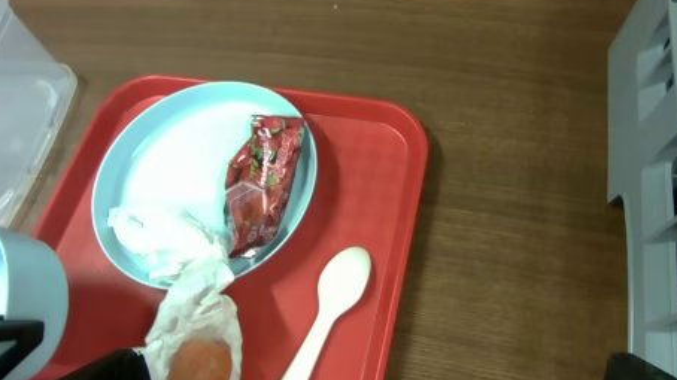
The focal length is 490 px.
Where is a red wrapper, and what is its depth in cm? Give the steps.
Location: (260, 178)
Opposite edges: (241, 254), (274, 116)
Apparent size = sqrt((274 - 241)^2 + (254 - 116)^2) = 142 px
True size ≈ 11.5 cm
Distance = focal length * true size / apparent size = 490 * 11.5 / 142 = 39.7 cm
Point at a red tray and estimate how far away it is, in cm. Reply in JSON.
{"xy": [369, 133], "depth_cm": 40.3}
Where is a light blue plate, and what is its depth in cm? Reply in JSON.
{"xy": [163, 167], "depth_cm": 41.0}
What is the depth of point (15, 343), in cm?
26.7
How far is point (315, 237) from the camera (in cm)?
36.8
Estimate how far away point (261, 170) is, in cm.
38.0
